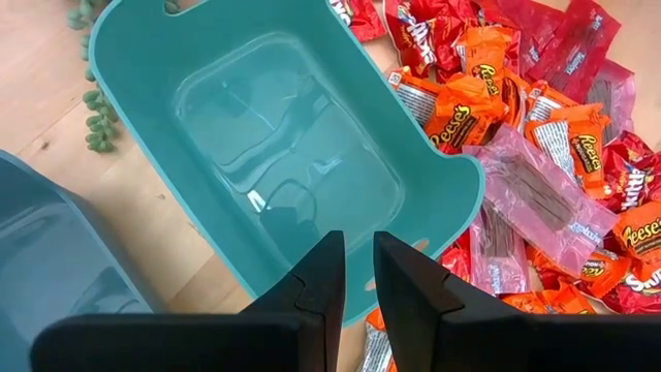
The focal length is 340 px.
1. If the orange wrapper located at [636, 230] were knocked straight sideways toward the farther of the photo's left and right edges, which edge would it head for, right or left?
Left
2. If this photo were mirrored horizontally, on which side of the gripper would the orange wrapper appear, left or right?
Left
